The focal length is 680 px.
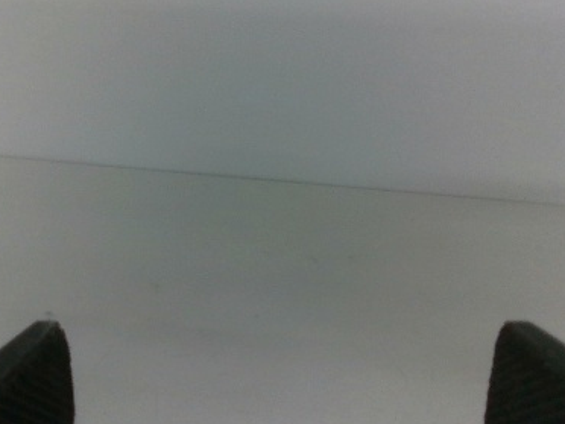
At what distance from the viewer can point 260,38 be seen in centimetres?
55.2

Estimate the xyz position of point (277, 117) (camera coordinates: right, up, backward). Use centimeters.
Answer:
(-0.5, 8.3, -60.2)

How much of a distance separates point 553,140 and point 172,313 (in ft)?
1.14

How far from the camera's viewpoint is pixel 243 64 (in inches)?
22.43

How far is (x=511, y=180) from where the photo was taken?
0.62m

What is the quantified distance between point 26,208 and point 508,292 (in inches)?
16.62

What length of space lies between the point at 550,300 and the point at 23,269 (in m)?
0.43

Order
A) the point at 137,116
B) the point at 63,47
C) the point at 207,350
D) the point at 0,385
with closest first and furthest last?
the point at 0,385, the point at 207,350, the point at 63,47, the point at 137,116

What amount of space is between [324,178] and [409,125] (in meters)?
0.10

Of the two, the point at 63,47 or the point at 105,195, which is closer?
the point at 63,47

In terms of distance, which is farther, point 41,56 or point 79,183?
point 79,183

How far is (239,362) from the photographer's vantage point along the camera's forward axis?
506 millimetres

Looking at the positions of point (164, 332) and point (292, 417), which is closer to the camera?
point (292, 417)

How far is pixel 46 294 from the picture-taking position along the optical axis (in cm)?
54.6

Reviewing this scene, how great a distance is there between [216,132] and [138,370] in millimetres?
228

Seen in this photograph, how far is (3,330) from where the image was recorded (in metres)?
0.52

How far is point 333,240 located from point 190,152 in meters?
0.16

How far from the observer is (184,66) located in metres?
0.58

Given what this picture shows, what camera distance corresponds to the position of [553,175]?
2.020ft

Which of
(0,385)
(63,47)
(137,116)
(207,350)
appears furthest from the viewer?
(137,116)

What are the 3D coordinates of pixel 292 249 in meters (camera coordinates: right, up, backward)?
(0.008, -0.032, -0.589)

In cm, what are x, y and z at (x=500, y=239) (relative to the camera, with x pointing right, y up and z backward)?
(18.6, -2.3, -60.5)

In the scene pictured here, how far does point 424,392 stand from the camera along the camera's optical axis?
1.620 ft
